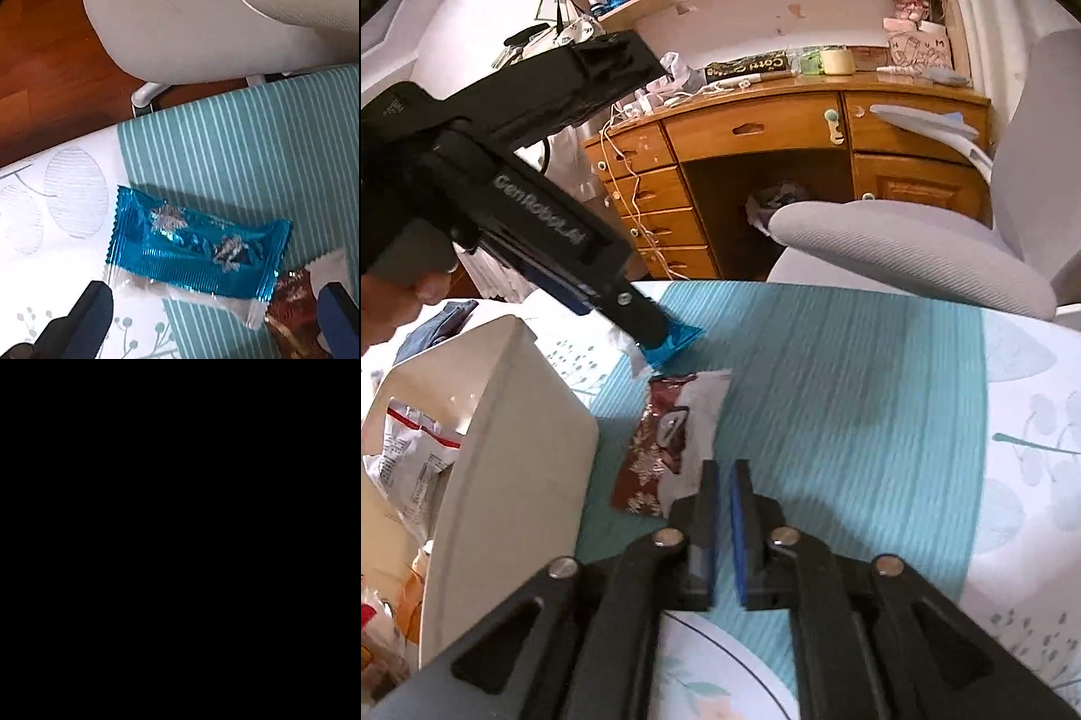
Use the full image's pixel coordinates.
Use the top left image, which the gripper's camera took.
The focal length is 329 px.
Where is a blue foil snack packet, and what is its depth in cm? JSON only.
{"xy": [198, 249], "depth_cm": 14.3}
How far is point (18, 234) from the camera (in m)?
0.14
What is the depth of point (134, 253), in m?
0.14
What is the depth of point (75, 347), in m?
0.08
